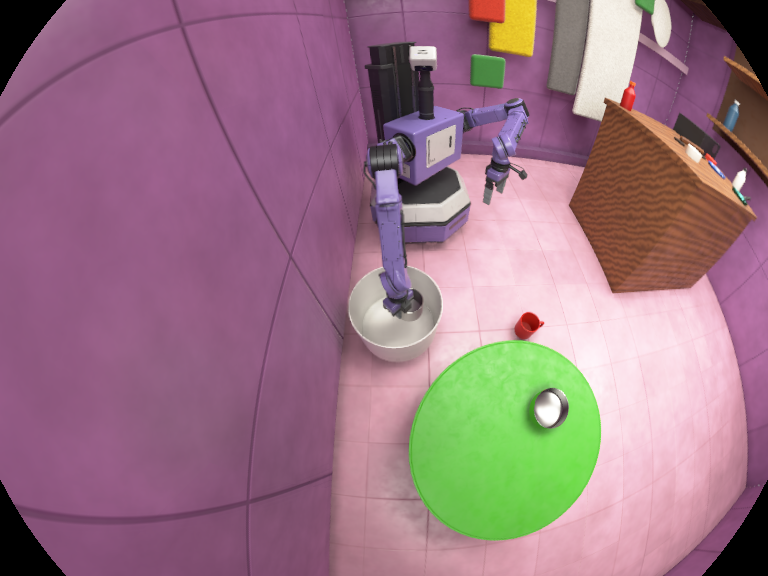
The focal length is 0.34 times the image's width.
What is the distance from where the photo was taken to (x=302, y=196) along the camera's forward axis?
662mm

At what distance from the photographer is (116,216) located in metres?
0.155

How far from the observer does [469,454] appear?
593 millimetres

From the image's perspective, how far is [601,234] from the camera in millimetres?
1072

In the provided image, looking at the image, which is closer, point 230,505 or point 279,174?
point 230,505

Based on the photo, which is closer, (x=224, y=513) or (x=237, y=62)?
(x=224, y=513)

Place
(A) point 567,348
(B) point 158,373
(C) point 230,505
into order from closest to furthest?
(B) point 158,373, (C) point 230,505, (A) point 567,348

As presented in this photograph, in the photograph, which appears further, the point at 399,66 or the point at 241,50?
the point at 399,66

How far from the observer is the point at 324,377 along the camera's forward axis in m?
0.802

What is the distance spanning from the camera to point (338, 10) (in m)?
0.795

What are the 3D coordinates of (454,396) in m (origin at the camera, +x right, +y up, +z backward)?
(0.206, -0.317, -0.691)

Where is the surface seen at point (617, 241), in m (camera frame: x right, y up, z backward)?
(1.212, 0.241, -0.940)

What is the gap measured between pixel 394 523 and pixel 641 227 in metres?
1.605

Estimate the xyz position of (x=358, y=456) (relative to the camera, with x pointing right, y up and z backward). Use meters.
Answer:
(-0.093, -0.613, -0.800)

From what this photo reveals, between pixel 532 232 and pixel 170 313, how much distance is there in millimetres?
1550

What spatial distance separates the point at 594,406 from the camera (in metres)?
0.586

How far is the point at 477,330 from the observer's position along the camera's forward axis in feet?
3.340

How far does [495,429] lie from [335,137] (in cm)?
121.6

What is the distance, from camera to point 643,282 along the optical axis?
2.954 feet

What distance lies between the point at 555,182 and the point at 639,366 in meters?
1.386

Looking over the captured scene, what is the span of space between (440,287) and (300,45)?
110.0cm

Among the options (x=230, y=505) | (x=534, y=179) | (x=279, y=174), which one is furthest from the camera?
(x=534, y=179)

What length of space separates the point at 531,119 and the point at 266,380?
7.541 feet
